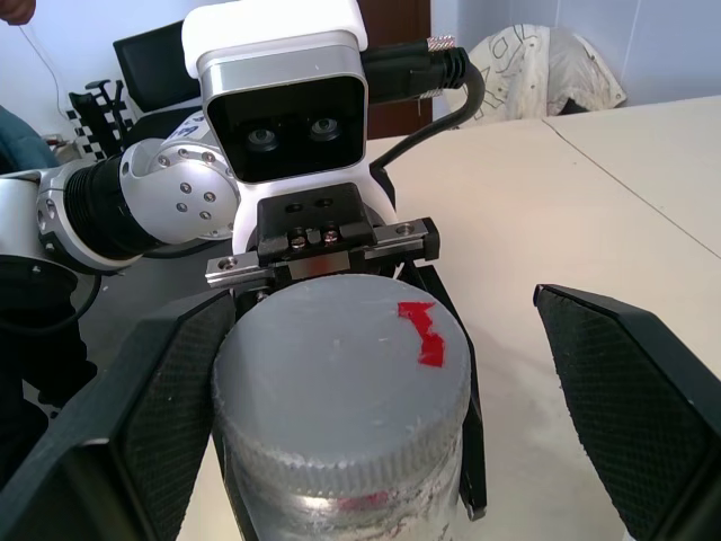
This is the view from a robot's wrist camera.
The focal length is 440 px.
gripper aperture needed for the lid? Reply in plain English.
Close to 4.4 cm.
